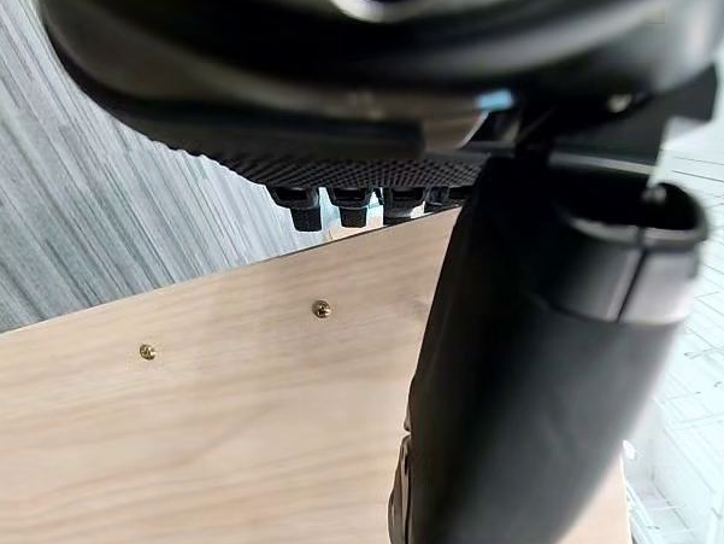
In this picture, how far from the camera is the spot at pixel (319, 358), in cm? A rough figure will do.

~17 centimetres

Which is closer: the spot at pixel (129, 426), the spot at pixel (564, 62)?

the spot at pixel (564, 62)

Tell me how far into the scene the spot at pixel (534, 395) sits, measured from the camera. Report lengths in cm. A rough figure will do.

~5 centimetres

